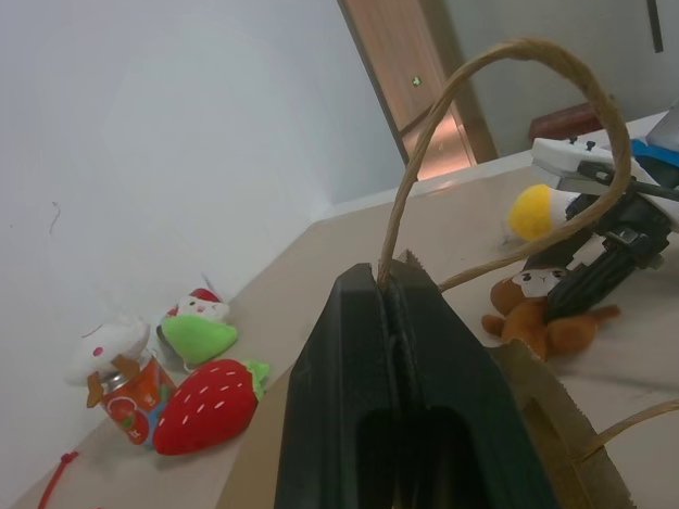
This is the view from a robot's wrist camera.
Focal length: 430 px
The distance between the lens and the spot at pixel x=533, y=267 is 36.0 cm.
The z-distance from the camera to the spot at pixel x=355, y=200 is 96.8 cm.
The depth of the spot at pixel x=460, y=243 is 53.6 cm.
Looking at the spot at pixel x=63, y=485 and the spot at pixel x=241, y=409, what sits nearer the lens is the spot at pixel x=241, y=409.
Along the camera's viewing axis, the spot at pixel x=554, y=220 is 42.1 cm out.
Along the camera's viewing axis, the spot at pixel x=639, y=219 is 28.4 cm out.
